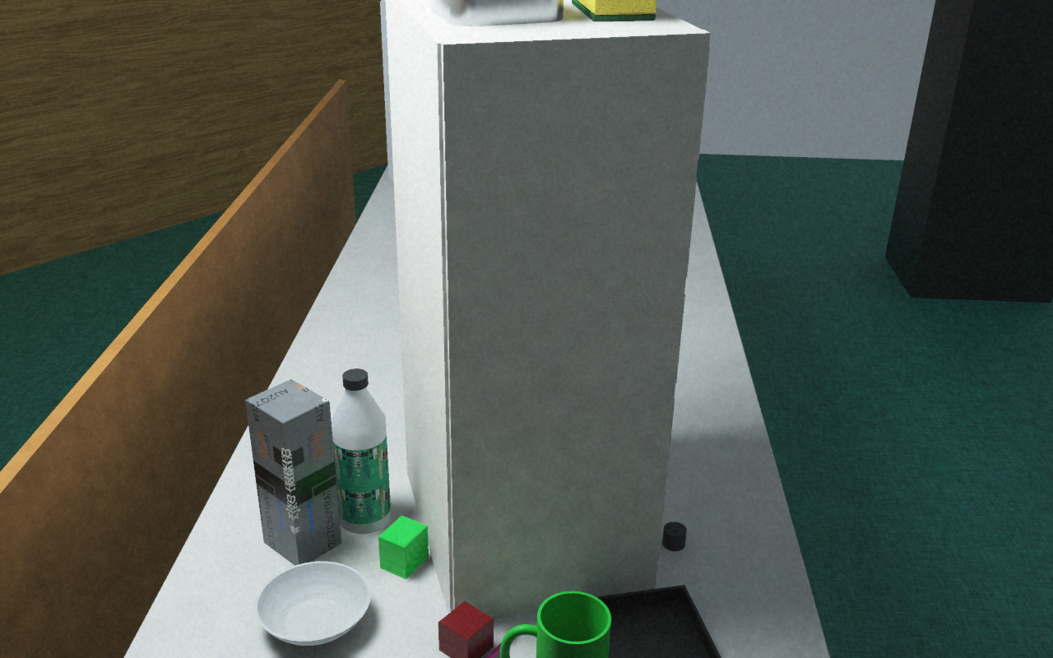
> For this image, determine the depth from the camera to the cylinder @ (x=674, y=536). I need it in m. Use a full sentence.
The range from the camera to the cylinder @ (x=674, y=536) is 1.25 metres.
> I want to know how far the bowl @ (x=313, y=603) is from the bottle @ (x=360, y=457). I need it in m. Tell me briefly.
Straight-line distance, the bowl @ (x=313, y=603) to the bottle @ (x=360, y=457): 0.18 metres.
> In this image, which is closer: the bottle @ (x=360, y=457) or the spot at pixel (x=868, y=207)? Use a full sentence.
Checking the bottle @ (x=360, y=457) against the spot at pixel (x=868, y=207), the one with less depth is the bottle @ (x=360, y=457).
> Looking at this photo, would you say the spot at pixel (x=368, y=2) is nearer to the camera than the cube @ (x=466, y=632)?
no
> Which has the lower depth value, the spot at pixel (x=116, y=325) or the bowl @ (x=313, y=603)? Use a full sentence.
Of the spot at pixel (x=116, y=325) and the bowl @ (x=313, y=603), the one in front from the camera's view is the bowl @ (x=313, y=603).
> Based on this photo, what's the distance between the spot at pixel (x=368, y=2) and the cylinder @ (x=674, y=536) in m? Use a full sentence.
The cylinder @ (x=674, y=536) lies at a distance from the spot at pixel (x=368, y=2) of about 4.24 metres.
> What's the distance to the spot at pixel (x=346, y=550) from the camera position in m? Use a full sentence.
From the lens, the spot at pixel (x=346, y=550) is about 1.25 metres away.
